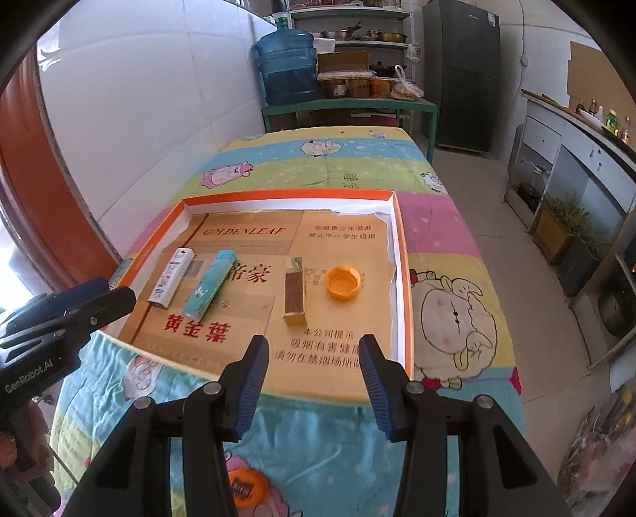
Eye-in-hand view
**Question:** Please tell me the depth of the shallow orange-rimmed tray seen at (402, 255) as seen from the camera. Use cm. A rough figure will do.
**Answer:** 20 cm

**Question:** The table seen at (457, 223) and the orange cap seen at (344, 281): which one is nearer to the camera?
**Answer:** the orange cap

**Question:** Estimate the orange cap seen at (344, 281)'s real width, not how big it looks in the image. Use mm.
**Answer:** 32 mm

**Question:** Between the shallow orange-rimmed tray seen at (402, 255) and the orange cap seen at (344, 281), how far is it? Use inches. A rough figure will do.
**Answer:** 2 in

